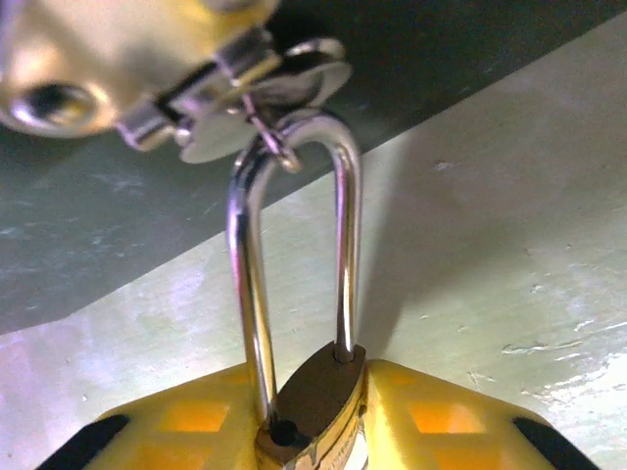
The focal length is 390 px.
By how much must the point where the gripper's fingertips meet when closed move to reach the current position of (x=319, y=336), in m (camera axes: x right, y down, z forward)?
(0.001, -0.002, 0.010)

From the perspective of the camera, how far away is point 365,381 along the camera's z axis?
0.089 m

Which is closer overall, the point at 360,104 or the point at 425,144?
the point at 360,104

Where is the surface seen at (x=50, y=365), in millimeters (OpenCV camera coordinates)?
(-93, 46, 135)

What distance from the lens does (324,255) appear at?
0.104m

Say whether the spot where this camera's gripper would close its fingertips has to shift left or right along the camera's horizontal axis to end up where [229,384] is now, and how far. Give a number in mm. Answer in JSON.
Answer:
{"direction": "left", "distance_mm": 18}

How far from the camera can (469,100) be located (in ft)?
0.303

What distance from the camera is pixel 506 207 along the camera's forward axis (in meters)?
0.091

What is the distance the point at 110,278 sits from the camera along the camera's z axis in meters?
0.110

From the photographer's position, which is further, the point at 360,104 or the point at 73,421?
the point at 73,421

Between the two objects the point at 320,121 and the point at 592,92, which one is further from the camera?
the point at 592,92

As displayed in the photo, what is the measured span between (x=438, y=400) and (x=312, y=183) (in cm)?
6.1

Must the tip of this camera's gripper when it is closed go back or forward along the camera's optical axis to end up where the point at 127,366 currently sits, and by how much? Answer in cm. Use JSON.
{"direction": "forward", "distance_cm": 2.9}

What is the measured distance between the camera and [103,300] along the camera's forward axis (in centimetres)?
12.7

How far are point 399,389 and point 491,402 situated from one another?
0.016 metres

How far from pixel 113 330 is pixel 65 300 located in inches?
0.75

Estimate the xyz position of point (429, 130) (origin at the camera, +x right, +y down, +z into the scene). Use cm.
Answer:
(2.9, -2.6, 9.5)

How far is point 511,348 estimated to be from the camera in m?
0.091

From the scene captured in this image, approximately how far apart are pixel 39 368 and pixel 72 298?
44 millimetres

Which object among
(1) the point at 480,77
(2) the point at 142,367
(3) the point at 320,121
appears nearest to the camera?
(3) the point at 320,121

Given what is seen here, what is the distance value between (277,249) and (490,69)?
67mm

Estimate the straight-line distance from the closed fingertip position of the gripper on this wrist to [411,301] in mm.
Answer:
27

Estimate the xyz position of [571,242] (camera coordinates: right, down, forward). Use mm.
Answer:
(59, 2, 87)

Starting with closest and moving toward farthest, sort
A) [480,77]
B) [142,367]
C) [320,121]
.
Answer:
[320,121]
[480,77]
[142,367]

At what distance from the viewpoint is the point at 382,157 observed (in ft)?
0.324

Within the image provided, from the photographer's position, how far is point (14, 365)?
0.140m
